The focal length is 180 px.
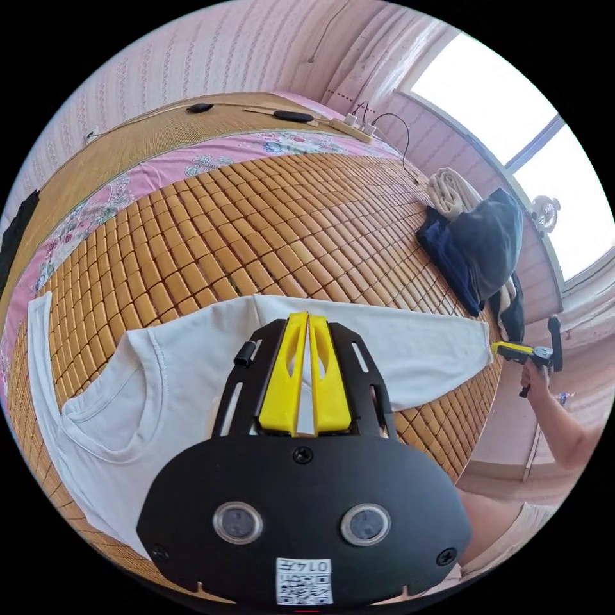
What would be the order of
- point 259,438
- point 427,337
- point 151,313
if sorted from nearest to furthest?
point 259,438 < point 151,313 < point 427,337

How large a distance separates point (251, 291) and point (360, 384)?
193mm

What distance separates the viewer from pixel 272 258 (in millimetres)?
253

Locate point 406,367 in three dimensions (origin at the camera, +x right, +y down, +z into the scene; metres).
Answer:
(0.152, 0.085, 0.257)

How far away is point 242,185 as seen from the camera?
286 millimetres

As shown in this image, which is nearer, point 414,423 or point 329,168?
point 414,423

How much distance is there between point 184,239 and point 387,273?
352 millimetres

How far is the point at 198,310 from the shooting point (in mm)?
188

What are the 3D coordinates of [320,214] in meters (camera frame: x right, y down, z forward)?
(0.019, -0.189, 0.315)

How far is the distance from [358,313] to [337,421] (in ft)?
0.703

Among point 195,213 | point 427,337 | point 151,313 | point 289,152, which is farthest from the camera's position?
point 289,152

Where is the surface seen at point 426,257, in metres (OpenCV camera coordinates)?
(0.294, -0.142, 0.390)

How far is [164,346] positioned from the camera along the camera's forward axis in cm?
16.2

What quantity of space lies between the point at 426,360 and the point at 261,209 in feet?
1.291

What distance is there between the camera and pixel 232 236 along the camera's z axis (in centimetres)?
24.5

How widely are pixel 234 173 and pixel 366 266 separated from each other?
334 millimetres

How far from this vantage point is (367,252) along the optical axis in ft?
1.047

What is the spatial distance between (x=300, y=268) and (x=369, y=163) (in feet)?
1.882

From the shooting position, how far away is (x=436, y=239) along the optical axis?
14.47 inches

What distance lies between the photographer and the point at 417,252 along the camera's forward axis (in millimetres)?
381

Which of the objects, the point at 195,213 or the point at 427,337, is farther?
the point at 427,337

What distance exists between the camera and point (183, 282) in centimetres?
20.2

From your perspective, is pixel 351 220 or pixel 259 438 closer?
pixel 259 438
